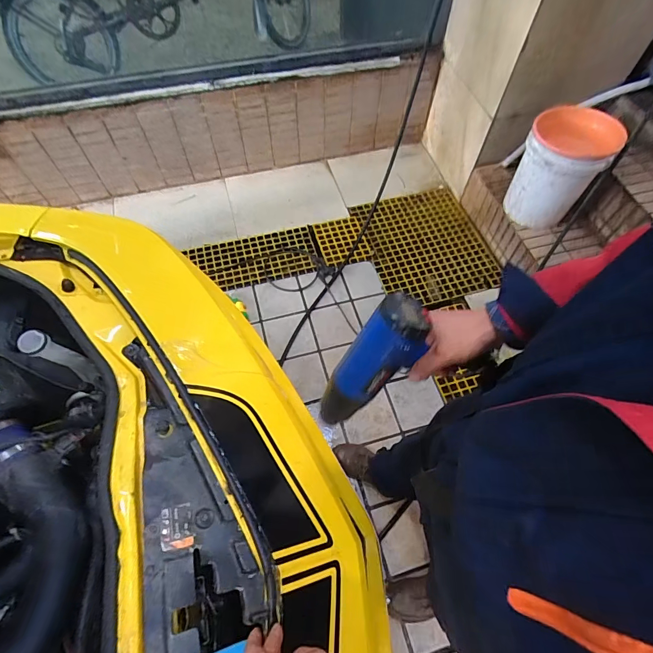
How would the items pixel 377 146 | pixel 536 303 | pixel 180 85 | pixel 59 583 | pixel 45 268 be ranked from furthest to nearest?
pixel 377 146, pixel 180 85, pixel 45 268, pixel 59 583, pixel 536 303

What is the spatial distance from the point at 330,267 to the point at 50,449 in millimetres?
1393

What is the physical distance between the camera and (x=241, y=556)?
566 millimetres

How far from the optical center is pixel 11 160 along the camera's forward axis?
188.9cm

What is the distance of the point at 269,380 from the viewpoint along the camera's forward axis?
2.515 ft

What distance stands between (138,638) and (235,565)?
0.14 metres

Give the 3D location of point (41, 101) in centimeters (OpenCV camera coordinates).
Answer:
(-130.3, -102.9, 173.4)

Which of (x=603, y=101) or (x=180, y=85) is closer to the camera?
(x=603, y=101)

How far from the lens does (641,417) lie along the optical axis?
16.0 centimetres

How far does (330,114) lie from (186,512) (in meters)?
2.02

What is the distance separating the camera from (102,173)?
6.803 ft

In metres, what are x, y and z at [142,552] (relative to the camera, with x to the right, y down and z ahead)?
(-0.264, 0.326, 0.546)

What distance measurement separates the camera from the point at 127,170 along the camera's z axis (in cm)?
210.0

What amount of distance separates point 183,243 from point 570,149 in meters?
1.73

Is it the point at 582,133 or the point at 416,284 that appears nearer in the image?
the point at 582,133

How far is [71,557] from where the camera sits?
596 millimetres

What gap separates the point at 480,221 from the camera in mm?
1911

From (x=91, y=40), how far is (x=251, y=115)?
2.705 ft

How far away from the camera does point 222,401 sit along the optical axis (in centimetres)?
67.9

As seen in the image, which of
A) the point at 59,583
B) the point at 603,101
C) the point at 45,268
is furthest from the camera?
the point at 603,101

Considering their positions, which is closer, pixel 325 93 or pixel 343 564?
pixel 343 564

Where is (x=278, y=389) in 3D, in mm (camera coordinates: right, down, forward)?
(-97, 128, 768)

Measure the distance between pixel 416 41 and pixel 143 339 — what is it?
5.886ft
